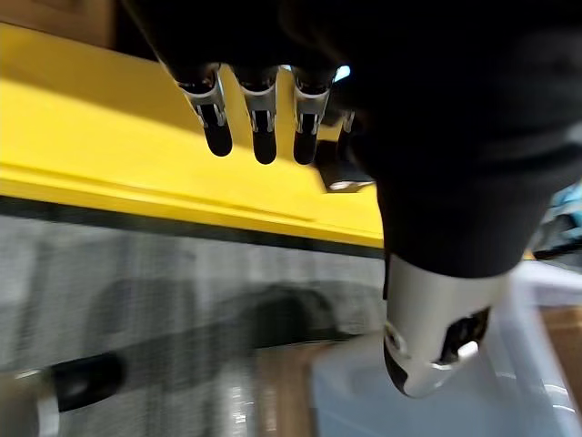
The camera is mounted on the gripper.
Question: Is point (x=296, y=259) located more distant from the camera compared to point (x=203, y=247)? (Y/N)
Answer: Y.

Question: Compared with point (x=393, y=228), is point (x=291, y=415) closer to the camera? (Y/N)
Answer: N.

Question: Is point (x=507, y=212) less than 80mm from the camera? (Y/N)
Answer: Y.

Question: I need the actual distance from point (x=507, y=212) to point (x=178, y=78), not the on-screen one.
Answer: 113mm.

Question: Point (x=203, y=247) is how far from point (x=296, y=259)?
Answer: 210mm.

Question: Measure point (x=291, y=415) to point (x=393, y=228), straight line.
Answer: 496mm.

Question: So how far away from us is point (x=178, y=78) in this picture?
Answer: 103mm.

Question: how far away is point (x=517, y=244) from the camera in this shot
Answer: 68mm.

